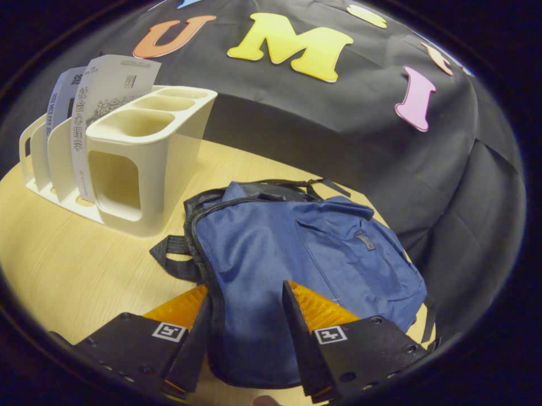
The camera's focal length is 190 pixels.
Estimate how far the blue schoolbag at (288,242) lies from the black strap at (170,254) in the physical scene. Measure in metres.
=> 0.152 metres
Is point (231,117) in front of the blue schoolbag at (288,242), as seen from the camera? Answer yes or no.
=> No
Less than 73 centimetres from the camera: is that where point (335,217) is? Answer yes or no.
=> Yes
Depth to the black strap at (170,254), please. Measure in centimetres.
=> 20.2 centimetres
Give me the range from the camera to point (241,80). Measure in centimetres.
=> 46.6 centimetres
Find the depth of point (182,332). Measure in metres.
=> 0.055 metres
